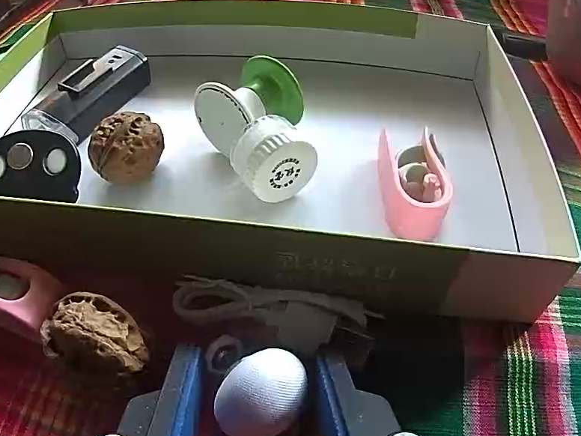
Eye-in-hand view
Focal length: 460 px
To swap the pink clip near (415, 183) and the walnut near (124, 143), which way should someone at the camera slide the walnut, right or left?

right

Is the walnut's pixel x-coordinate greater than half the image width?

no

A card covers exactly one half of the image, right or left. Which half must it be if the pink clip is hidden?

right

